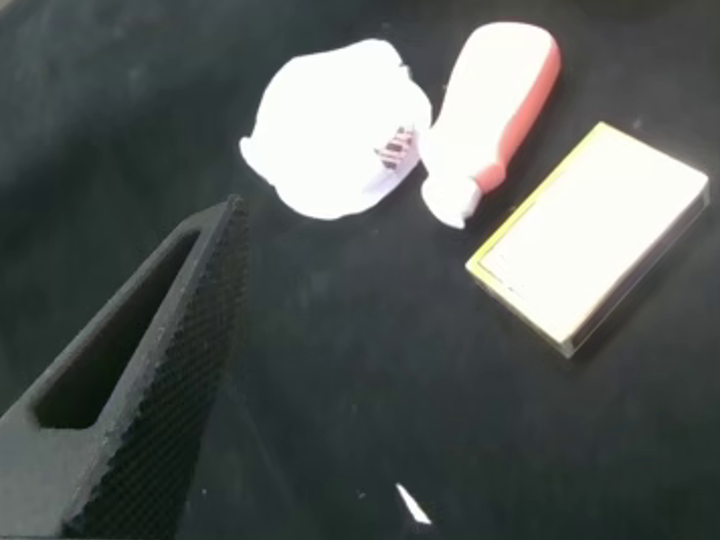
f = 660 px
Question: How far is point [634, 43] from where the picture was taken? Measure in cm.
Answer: 33.1 centimetres.

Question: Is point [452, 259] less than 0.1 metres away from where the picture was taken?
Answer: No.

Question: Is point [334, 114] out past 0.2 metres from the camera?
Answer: Yes.

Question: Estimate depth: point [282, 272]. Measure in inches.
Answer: 14.8 inches.

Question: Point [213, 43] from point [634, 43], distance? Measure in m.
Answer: 0.317 metres.

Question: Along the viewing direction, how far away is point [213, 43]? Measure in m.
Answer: 0.512 metres.

